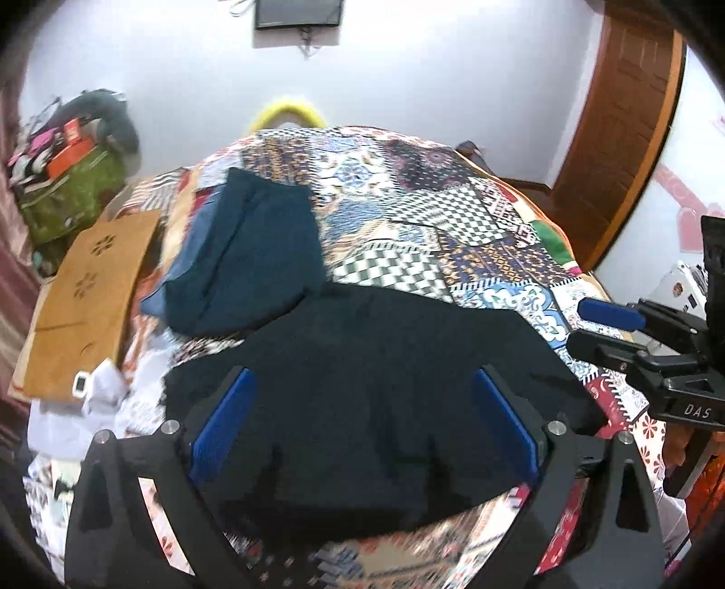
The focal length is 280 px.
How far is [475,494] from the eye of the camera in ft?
0.499

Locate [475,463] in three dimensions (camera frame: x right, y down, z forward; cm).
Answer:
(8.4, 13.0, 17.0)

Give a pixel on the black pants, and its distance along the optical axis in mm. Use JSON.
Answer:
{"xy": [362, 363], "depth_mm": 247}

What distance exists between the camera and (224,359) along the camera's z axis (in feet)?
0.893

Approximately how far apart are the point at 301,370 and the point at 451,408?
0.136 meters

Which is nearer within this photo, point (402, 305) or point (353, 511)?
point (353, 511)

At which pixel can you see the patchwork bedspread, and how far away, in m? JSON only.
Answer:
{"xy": [453, 218], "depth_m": 0.560}

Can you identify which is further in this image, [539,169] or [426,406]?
[539,169]

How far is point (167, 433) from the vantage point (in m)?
0.060

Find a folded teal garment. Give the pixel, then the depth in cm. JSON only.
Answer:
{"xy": [253, 254], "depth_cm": 42.2}

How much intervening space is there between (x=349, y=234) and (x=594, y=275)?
1499 millimetres

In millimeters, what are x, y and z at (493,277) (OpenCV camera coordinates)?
(202, -23, 402)

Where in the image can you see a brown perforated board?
(86,295)

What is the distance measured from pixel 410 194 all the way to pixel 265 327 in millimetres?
460

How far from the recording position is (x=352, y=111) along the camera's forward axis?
129.0 cm

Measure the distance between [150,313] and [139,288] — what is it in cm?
17.4

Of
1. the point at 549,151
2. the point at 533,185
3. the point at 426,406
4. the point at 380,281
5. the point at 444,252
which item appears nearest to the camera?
the point at 426,406

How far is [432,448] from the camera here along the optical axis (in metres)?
0.184

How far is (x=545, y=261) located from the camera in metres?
0.466

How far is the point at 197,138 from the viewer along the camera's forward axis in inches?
44.45

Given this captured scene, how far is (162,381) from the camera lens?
10.75 inches
